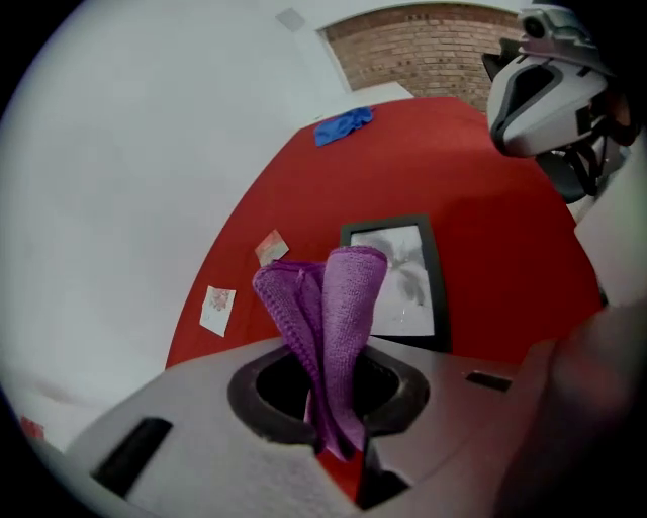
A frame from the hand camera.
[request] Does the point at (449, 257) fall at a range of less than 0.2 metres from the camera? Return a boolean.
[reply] true
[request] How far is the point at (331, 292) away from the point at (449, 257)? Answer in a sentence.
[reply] I get 0.143 metres.
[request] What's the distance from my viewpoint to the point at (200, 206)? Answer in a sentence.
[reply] The depth is 0.360 metres.
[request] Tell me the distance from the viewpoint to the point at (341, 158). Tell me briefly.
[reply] About 0.333 metres from the camera.
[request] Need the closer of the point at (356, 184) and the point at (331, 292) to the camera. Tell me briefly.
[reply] The point at (331, 292), by the look of it.
